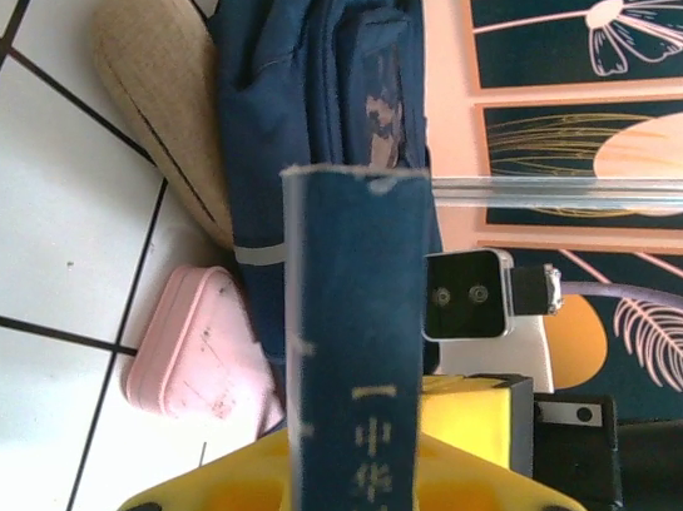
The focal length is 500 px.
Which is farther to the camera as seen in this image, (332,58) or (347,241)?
(332,58)

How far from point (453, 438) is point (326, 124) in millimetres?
175

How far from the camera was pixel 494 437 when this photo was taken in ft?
0.503

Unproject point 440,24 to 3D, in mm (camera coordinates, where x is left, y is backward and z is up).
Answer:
(-114, -578, 267)

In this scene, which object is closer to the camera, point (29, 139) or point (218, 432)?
point (29, 139)

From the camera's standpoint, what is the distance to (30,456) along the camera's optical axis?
8.18 inches

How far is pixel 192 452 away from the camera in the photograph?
0.312 metres

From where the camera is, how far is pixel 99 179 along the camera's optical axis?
235mm

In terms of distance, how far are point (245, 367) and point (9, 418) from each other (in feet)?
0.443

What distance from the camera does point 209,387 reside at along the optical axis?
0.916 ft

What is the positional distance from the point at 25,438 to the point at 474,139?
733 millimetres

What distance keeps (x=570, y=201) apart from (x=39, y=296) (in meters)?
0.851

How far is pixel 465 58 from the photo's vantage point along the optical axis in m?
0.624

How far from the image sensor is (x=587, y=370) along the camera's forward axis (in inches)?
30.91

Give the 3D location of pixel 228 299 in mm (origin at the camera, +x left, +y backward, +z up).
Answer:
(66, -290, -26)

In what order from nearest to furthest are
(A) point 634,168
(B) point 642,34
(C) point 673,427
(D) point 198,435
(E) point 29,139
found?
(E) point 29,139, (C) point 673,427, (D) point 198,435, (B) point 642,34, (A) point 634,168

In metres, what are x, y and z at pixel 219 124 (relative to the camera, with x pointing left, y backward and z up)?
(0.060, -0.245, 0.064)

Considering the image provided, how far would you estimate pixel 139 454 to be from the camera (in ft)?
0.878

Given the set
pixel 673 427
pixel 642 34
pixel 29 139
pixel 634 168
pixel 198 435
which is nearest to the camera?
pixel 29 139

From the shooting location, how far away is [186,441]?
0.304m

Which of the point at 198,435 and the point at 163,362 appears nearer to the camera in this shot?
the point at 163,362

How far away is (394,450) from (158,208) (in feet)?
0.823

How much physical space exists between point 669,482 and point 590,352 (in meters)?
0.626
